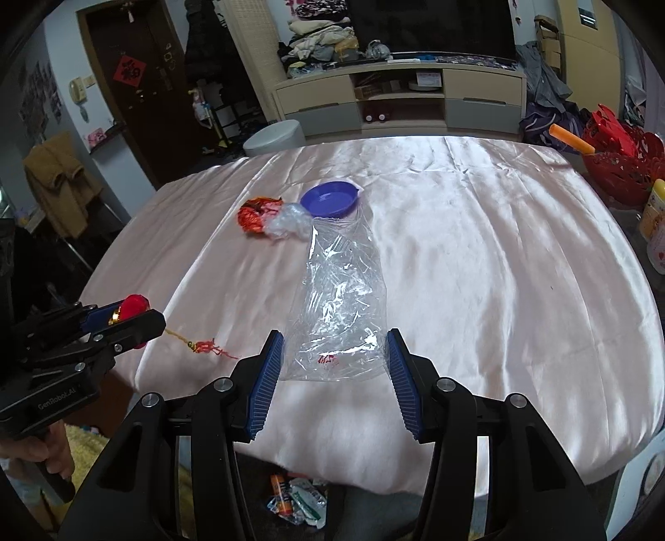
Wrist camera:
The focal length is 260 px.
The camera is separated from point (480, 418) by 0.061 meters.
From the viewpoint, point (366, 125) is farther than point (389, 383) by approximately 1.173 meters.
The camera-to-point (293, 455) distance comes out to 0.152 meters.
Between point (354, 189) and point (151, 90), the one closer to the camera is point (354, 189).
